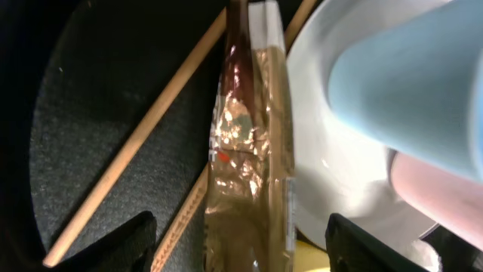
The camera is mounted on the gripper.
Query: Camera distance of the gold-brown wrapper at <249, 212>?
Result: 11 cm.
